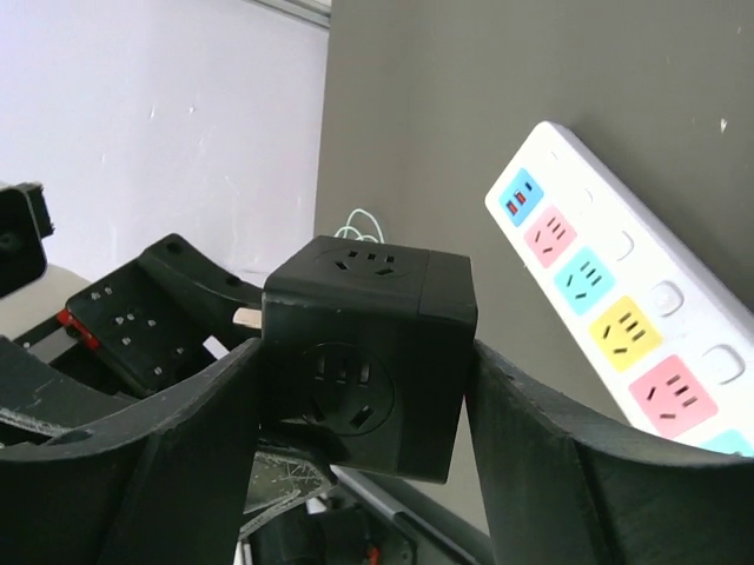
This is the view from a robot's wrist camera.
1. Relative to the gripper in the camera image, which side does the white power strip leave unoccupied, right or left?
Left
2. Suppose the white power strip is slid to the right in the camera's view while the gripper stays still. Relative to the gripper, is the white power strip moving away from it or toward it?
Away from it
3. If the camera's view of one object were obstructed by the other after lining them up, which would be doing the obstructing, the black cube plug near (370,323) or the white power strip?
The black cube plug
